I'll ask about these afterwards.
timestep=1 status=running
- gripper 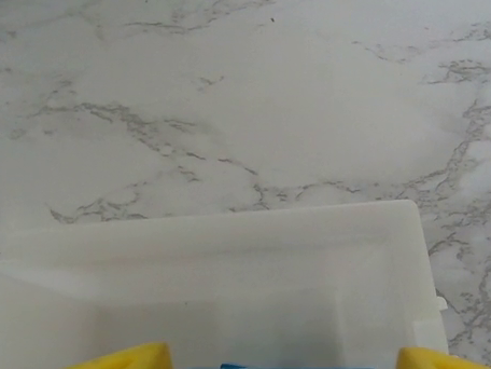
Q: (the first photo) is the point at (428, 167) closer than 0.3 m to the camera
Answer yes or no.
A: Yes
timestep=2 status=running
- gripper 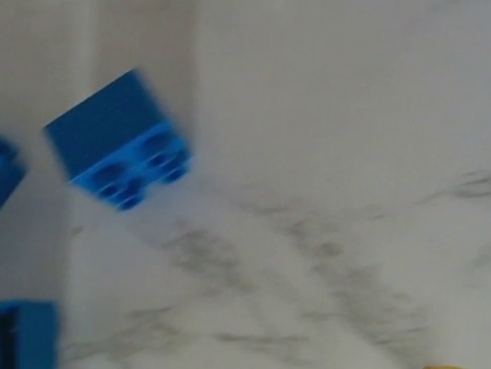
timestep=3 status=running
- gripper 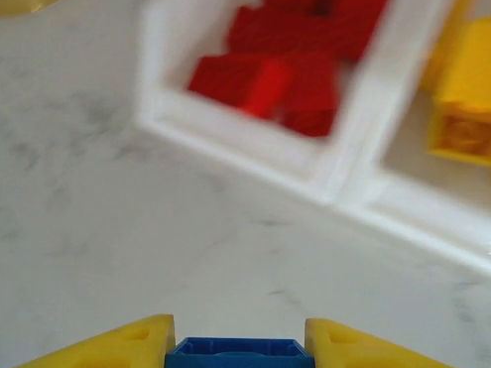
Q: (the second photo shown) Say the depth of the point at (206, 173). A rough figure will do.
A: 0.16 m
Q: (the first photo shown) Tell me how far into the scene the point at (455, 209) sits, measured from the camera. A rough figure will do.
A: 0.19 m
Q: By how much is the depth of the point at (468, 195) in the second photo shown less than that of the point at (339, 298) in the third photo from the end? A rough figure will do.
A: 0.03 m
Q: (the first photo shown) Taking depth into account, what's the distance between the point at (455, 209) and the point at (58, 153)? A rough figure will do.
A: 0.19 m
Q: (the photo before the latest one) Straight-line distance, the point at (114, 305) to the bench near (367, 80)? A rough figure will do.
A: 0.10 m
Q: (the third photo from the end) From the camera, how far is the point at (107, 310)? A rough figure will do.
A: 0.18 m
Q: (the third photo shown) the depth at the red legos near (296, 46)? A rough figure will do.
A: 0.24 m
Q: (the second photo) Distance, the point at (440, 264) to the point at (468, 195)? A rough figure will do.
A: 0.02 m
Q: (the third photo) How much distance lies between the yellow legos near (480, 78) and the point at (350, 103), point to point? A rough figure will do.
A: 0.06 m
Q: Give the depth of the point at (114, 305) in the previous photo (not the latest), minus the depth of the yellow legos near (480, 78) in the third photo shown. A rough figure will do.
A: -0.03 m
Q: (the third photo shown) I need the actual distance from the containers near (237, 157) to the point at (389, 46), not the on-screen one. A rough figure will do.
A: 0.09 m
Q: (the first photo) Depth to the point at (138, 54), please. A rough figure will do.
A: 0.23 m
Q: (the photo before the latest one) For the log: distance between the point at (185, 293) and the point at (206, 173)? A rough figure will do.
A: 0.04 m
